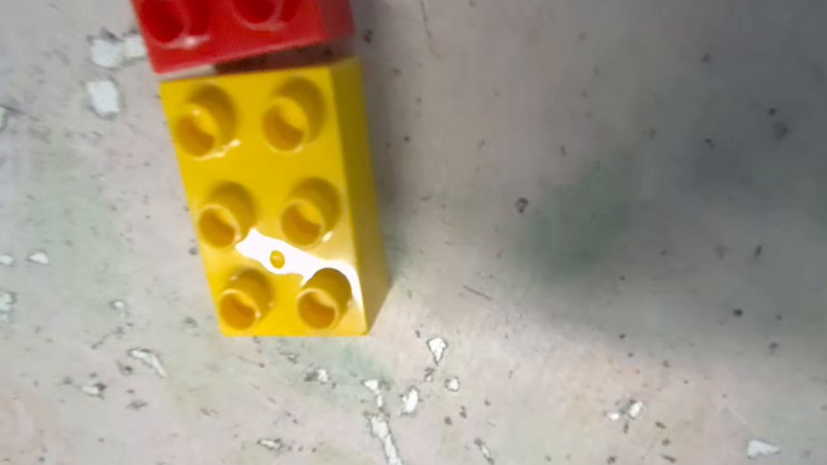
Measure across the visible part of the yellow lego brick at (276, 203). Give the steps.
Physical size ≈ 4.7 cm
Opposite edges: (259, 71), (293, 335)
Size in pixels = √((293 - 259)² + (335 - 71)²) = 266 px
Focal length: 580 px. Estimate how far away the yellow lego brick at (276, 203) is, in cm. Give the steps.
Depth = focal length × physical size / size in pixels = 580 × 4.7 / 266 = 10.2 cm
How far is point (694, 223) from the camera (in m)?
0.116
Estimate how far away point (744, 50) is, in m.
0.103
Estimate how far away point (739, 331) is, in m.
0.122
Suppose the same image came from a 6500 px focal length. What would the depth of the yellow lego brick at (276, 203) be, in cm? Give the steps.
Depth = focal length × physical size / size in pixels = 6500 × 4.7 / 266 = 114.8 cm
